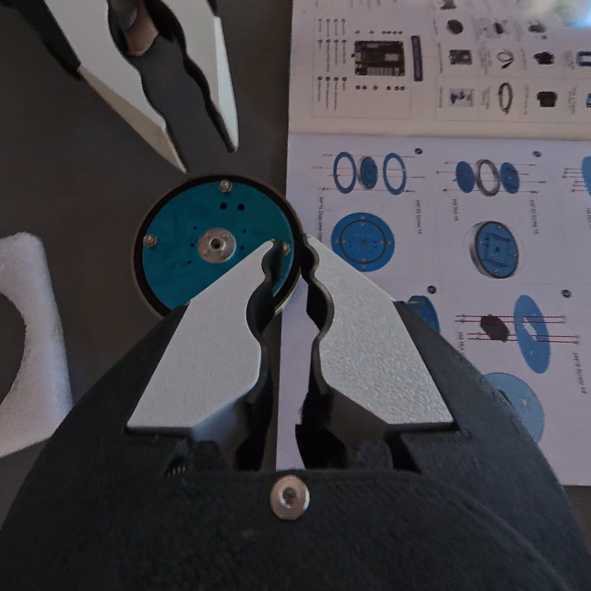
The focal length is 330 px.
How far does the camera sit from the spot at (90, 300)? 19.4 cm.
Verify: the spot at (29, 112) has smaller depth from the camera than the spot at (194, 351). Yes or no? No.
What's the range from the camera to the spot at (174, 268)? 17.2 cm.
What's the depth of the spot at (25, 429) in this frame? 16.6 cm.
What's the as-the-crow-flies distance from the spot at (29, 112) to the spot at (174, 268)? 17.8 cm.
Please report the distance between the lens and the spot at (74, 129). 22.0 cm.
